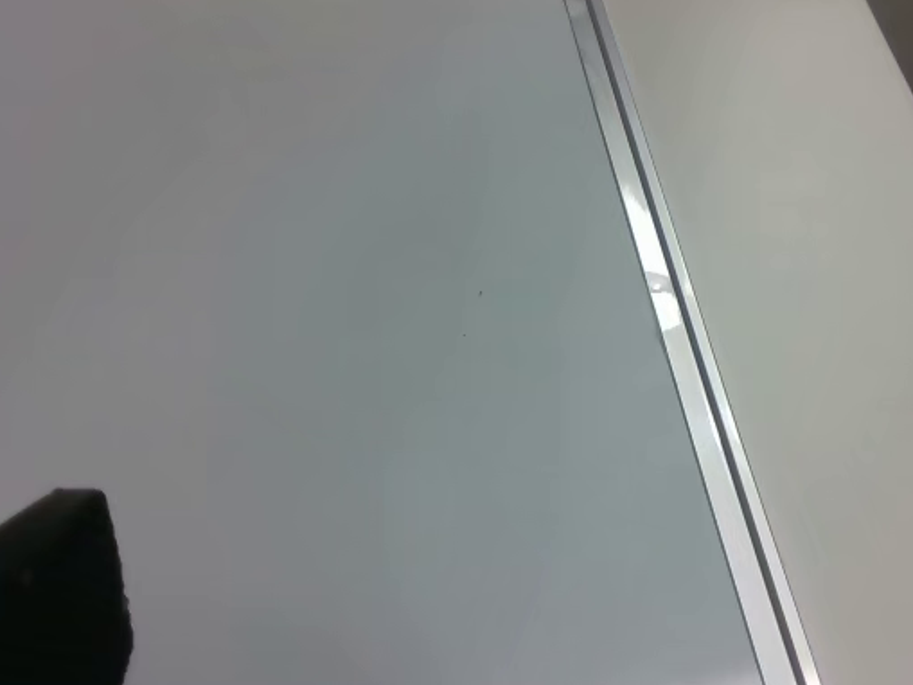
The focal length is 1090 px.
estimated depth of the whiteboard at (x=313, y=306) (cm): 42.6
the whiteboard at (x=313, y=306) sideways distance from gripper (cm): 8.7 left
